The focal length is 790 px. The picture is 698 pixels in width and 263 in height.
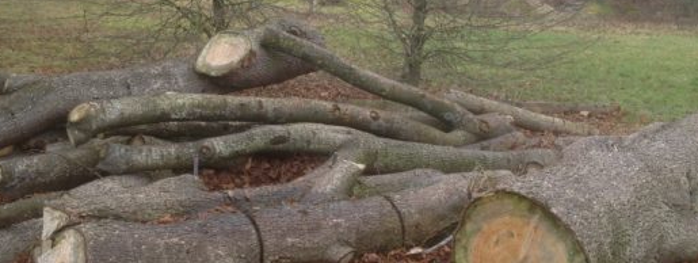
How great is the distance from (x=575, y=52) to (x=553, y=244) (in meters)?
16.6

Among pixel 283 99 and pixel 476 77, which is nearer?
pixel 283 99

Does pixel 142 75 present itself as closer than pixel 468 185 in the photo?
No

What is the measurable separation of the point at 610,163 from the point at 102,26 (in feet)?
60.5

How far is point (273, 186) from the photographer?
19.8ft

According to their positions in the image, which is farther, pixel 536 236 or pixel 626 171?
pixel 626 171

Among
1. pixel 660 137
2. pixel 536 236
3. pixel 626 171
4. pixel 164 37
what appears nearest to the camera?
pixel 536 236

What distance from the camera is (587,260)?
4.39 meters

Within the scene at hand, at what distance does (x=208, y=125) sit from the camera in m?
7.60

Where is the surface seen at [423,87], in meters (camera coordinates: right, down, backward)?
(1.29, -0.76, -13.72)

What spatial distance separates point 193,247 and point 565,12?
1027cm

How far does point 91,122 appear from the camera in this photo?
21.0 feet

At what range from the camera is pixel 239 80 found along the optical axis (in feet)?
26.4

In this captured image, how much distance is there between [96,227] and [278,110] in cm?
318

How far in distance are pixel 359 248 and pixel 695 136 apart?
11.1 ft

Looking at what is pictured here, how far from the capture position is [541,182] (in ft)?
15.8

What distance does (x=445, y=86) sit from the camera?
14.1 m

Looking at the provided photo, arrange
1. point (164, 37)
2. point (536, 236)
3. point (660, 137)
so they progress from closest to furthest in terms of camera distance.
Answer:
point (536, 236), point (660, 137), point (164, 37)

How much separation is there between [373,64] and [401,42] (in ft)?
8.65

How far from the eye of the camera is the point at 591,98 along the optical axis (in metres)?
14.6

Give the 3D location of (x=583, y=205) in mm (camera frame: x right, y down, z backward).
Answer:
(1375, 433, -4673)

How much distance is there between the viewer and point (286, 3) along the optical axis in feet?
49.2

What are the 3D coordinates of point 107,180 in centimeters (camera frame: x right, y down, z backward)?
(-189, 39, -617)
